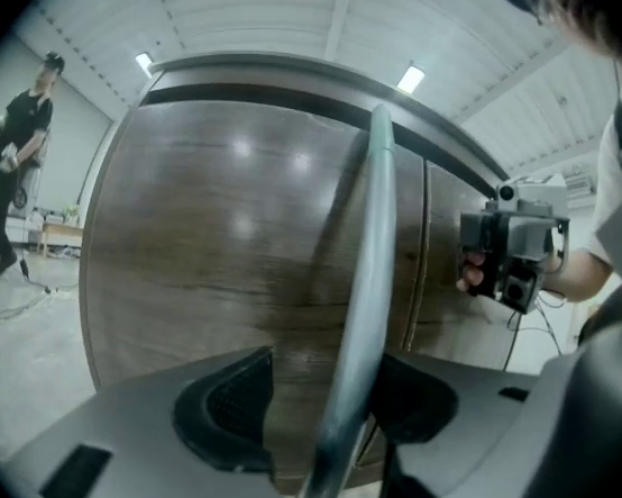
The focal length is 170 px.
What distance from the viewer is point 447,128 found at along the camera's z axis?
18.7cm

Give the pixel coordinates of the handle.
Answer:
[364, 309]

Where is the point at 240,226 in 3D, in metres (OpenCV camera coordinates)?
(-0.064, -0.021, 0.149)

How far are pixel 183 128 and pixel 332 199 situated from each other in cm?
18.3

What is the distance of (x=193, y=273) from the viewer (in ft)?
0.441

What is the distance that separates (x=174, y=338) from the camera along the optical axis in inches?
4.97

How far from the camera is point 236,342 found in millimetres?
135

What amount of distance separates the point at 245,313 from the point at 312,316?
0.062 meters

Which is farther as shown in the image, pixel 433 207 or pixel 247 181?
pixel 433 207

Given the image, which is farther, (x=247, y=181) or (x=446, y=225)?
(x=446, y=225)

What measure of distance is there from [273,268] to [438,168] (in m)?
0.249

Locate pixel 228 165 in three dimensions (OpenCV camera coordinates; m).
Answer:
(-0.080, -0.082, 0.150)

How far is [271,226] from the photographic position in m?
0.154

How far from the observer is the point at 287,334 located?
5.75 inches

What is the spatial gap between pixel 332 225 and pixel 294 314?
3.67 inches

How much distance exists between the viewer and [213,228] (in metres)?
0.144

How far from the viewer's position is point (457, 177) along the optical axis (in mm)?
196
